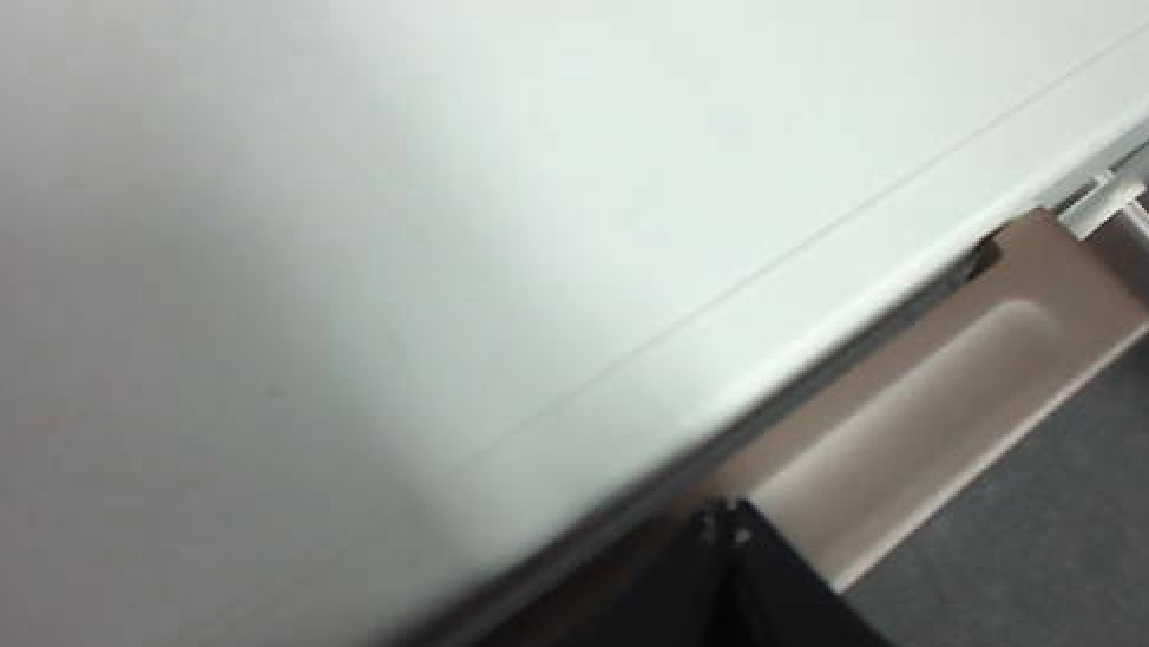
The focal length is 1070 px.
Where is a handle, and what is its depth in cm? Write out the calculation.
Location: (970, 393)
Opposite edges: (884, 346), (986, 466)
Size in pixels = sqrt((986 - 884)**2 + (466 - 346)**2) = 157 px
Physical size ~ 2.2 cm
Depth = focal length * physical size / size in pixels = 1070 * 2.2 / 157 = 15.0 cm
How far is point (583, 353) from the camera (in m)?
0.133
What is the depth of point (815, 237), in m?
0.147
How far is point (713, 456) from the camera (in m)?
0.143
